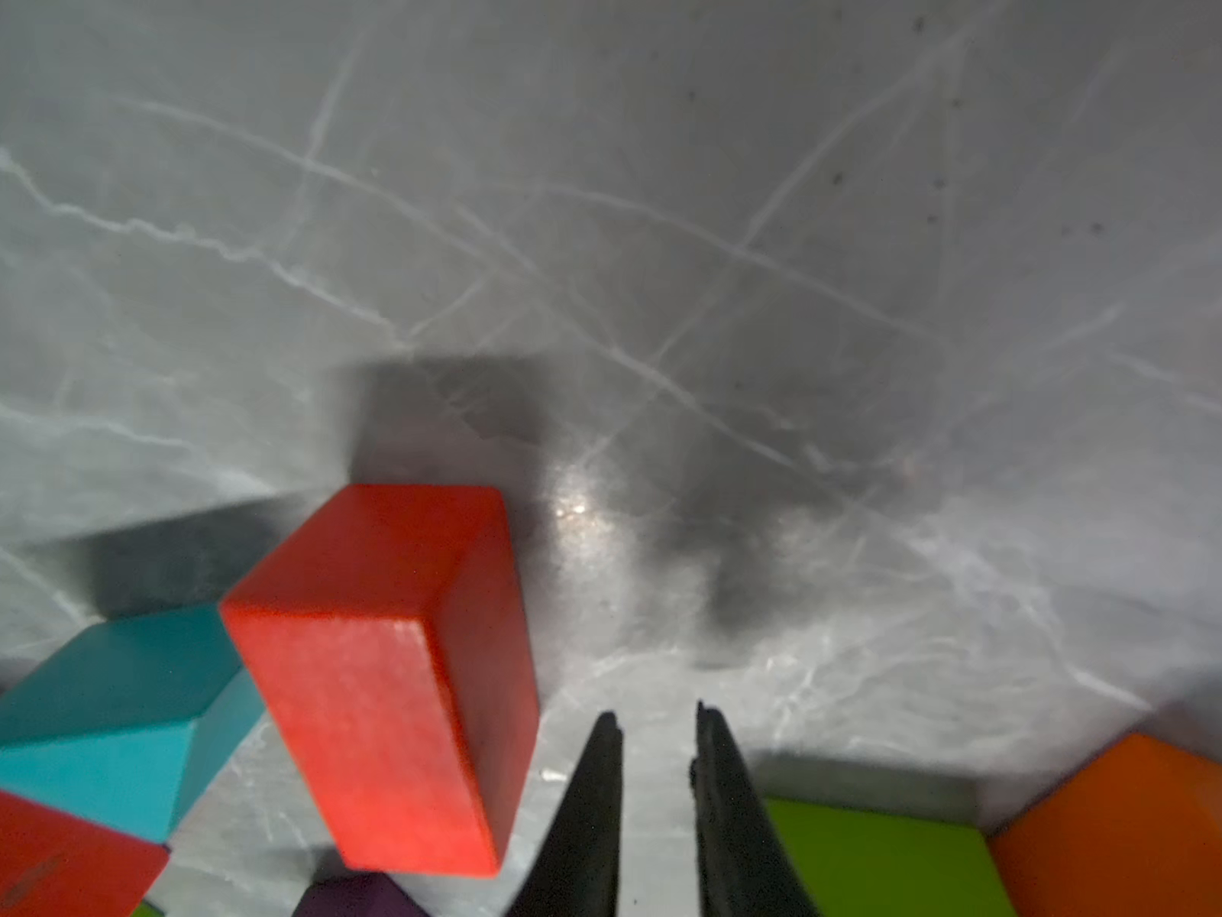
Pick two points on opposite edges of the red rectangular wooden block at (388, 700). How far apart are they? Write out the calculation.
Actual size ≈ 6.6 cm
Edge pixels: (350, 486), (419, 872)
Apparent size = √((419 − 350)² + (872 − 486)²) = 392 px
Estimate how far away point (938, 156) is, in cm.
6.6
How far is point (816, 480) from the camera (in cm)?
8.7
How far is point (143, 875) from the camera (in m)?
0.15
